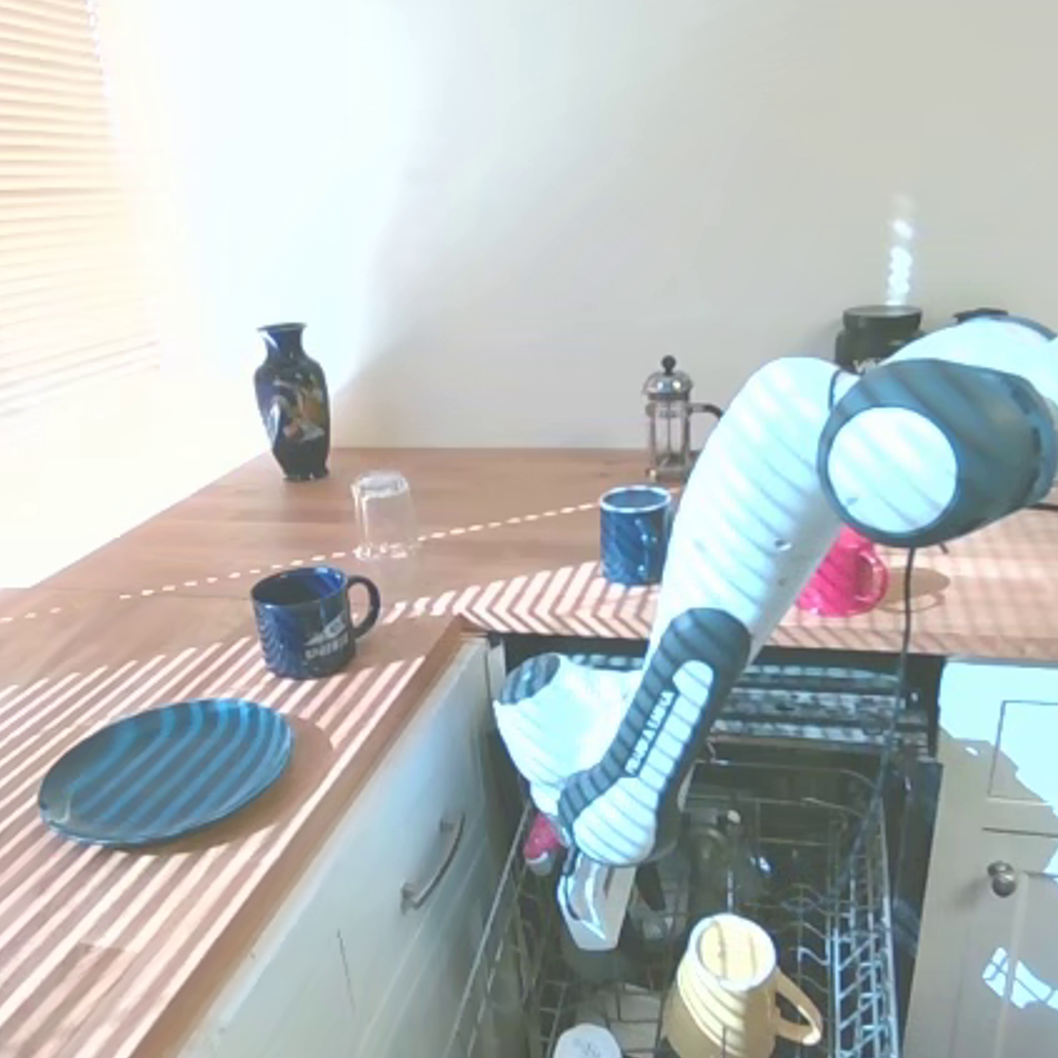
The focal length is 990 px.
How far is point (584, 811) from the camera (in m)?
0.776
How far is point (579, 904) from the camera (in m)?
0.892
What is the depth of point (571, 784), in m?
0.790
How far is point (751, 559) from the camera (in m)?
0.675
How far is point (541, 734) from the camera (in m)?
0.862
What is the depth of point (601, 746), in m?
0.808
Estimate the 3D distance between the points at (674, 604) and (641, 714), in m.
0.086
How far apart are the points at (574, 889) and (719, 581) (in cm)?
35.7
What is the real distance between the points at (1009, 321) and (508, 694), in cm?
48.4
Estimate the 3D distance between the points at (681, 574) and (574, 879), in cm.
34.3
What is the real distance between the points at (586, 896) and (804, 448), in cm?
46.7
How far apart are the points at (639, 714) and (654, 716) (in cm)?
1.1
